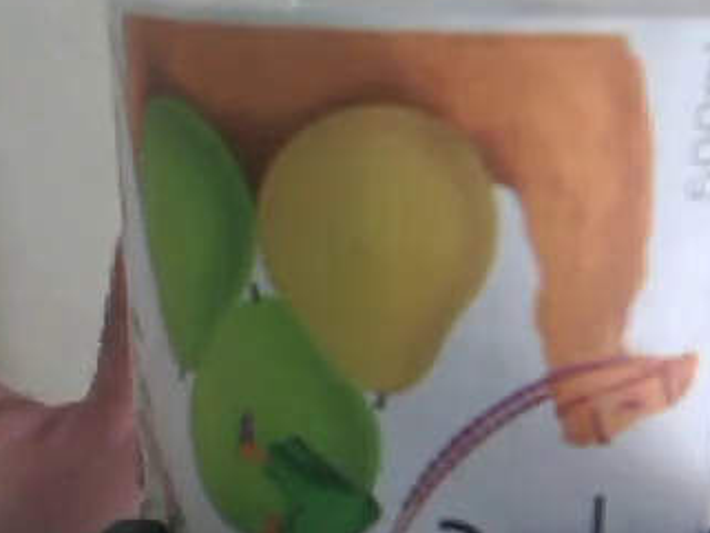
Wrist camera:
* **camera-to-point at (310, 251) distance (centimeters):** 8.3
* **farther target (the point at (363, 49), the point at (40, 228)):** point at (40, 228)
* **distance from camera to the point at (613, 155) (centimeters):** 8.5
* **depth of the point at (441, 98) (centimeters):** 8.0
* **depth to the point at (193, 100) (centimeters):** 8.5
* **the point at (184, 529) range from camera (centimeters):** 9.9
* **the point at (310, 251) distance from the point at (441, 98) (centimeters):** 1.5
